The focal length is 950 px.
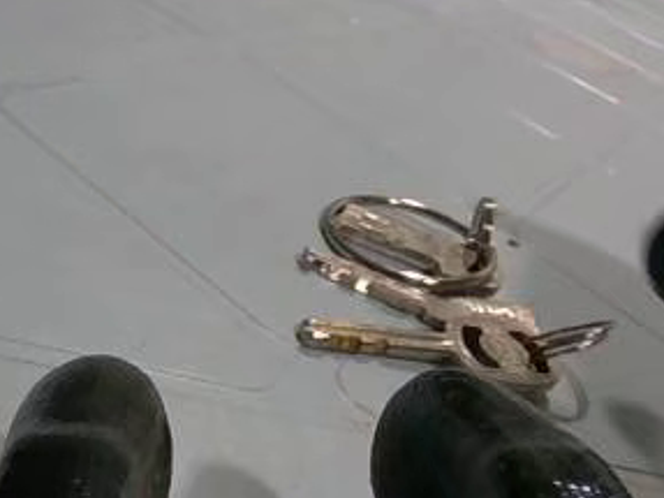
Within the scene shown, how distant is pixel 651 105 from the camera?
0.484 metres

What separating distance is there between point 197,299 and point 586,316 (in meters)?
0.105

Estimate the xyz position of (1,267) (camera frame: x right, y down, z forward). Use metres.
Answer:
(-0.060, 0.003, 0.165)

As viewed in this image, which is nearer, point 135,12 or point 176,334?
point 176,334

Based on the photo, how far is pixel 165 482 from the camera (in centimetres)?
9.4

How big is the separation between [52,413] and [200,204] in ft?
0.450

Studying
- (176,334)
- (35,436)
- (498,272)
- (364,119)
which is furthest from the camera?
(364,119)

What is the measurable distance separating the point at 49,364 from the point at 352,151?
0.153 meters

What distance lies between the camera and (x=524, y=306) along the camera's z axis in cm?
22.9

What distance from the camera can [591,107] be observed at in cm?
43.7

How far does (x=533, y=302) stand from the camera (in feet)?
0.769

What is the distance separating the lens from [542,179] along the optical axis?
32.3 centimetres

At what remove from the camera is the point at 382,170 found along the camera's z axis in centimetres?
27.8

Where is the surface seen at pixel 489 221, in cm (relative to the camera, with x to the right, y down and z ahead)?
(3.9, -0.6, 24.6)

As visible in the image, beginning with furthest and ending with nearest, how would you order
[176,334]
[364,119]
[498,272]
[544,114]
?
[544,114]
[364,119]
[498,272]
[176,334]

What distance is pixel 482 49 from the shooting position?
46.8 centimetres

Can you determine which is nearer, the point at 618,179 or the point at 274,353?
the point at 274,353

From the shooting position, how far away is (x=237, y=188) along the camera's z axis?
0.231 metres

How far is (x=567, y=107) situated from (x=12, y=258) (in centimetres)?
30.6

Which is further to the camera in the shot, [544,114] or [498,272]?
[544,114]

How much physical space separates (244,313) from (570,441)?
0.347 feet

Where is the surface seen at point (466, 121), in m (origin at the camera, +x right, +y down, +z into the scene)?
(0.047, -0.045, 0.353)

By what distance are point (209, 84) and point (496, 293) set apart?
0.376 ft
